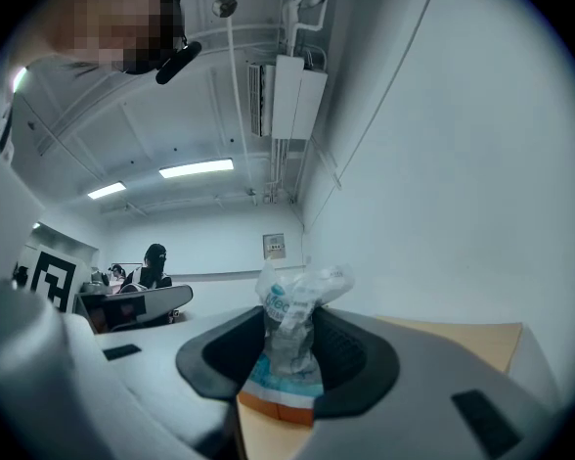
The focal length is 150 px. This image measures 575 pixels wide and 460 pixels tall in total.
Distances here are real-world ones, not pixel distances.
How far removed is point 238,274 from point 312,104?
10.409 ft

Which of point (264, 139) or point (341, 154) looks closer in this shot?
point (341, 154)

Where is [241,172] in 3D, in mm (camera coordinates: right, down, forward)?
(-929, -1153, 2793)

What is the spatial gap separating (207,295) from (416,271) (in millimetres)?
3428

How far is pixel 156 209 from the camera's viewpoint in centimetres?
308.2

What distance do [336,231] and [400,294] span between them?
1.036 meters

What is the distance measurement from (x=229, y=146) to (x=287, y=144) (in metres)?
1.049

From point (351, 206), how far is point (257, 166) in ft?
6.813

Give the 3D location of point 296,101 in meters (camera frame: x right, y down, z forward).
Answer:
(0.106, -1.422, 1.339)

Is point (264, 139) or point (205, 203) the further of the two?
point (205, 203)

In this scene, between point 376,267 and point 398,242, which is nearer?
point 398,242

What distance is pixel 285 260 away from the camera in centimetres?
309.2

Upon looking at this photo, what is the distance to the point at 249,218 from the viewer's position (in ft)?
10.923

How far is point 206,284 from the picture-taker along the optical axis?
2850 millimetres

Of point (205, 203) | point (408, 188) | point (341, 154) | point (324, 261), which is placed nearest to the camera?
point (408, 188)

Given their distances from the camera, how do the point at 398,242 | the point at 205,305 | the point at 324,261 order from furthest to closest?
the point at 205,305 > the point at 324,261 > the point at 398,242

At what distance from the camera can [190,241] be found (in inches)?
118.54

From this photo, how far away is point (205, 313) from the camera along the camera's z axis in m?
2.642

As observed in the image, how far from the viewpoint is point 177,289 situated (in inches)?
5.74

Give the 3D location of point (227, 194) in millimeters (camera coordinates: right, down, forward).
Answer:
(-1279, -765, 2977)

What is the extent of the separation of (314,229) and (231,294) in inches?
85.10

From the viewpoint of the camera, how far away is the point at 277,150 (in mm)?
2249

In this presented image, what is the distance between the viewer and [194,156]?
2325 mm
